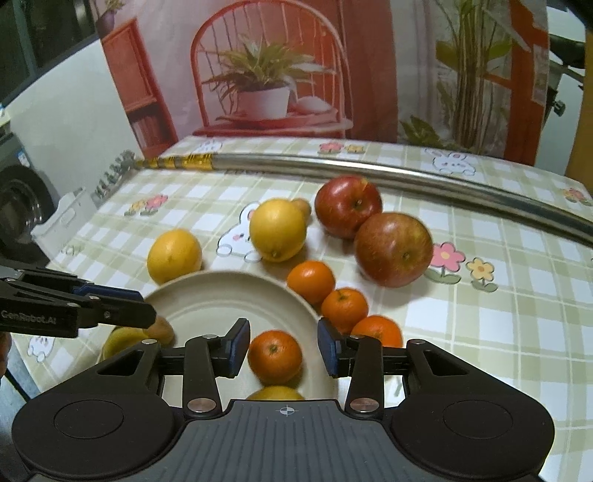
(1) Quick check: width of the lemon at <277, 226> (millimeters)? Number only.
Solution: 51
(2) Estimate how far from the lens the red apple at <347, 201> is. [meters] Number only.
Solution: 0.25
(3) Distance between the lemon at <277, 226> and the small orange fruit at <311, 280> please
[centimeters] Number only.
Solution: 6
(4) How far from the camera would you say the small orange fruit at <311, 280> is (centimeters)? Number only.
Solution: 22
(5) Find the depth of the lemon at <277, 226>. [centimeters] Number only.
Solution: 24
